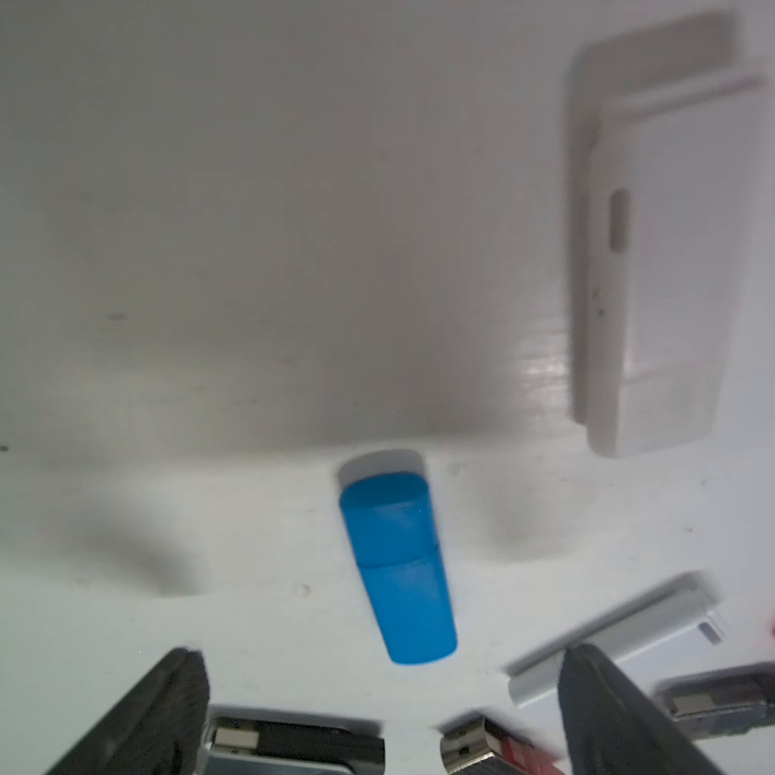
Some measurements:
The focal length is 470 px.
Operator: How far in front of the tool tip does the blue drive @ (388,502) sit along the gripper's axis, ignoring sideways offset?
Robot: 8 mm
